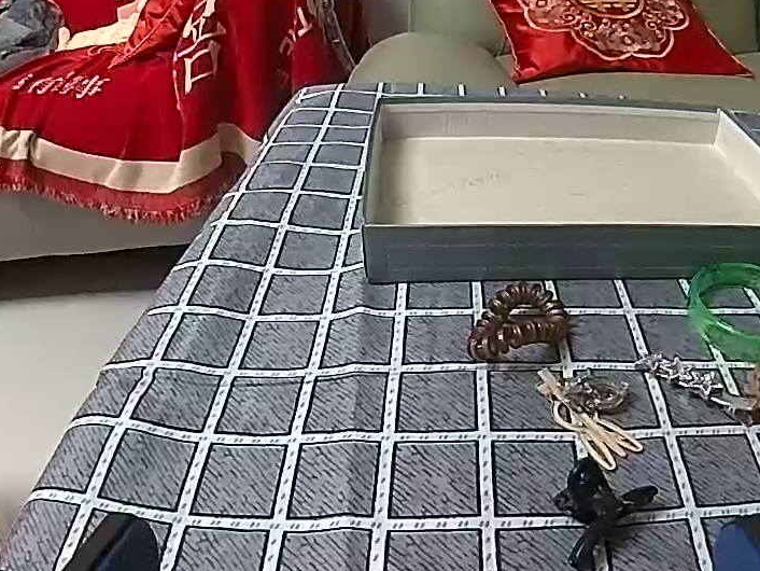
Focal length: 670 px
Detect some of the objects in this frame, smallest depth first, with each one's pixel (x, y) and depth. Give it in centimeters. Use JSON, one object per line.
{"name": "black hair claw clip", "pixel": [588, 497], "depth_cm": 22.4}
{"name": "beige cord necklace", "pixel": [604, 442], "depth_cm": 26.3}
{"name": "brown braided bracelet", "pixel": [520, 315], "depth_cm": 31.7}

